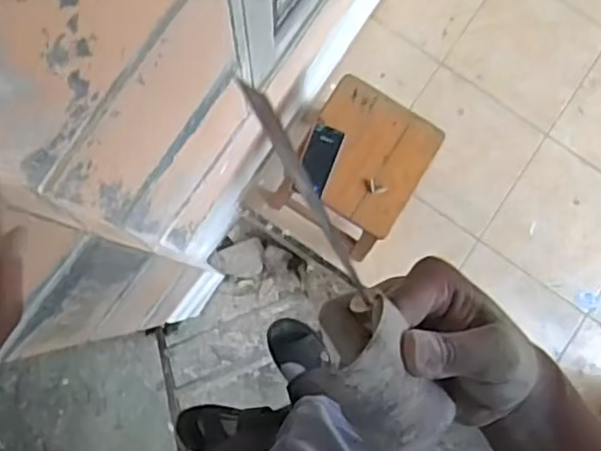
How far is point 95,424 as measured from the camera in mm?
2107

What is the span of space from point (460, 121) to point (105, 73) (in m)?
1.40

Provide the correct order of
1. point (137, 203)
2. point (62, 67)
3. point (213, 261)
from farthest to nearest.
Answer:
point (213, 261)
point (137, 203)
point (62, 67)

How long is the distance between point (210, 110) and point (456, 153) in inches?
39.80

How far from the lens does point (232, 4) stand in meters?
0.86

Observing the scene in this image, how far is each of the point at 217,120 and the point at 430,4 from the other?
0.98 m

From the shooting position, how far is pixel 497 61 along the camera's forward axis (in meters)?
1.88

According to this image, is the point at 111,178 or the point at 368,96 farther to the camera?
the point at 368,96

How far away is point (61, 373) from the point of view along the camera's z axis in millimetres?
2106

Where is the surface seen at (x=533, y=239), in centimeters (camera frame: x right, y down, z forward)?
(65.9, 4.0, 190.8)

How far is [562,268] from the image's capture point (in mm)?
1900

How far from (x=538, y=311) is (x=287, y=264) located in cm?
75.3

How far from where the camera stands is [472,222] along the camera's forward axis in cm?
190.2

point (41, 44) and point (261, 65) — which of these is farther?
point (261, 65)

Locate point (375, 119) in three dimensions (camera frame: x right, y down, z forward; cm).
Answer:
(16.2, -23.1, 146.6)

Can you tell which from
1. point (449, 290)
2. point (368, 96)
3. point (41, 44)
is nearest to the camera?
point (449, 290)

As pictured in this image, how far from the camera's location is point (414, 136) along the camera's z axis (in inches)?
57.49

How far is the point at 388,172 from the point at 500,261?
606mm

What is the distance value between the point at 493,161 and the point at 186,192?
0.96 meters

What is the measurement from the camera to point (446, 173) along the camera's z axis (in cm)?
189.5

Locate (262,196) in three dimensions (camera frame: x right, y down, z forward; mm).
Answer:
(-108, -80, 1898)

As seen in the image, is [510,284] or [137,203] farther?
[510,284]

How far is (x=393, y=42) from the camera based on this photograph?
1.90 metres
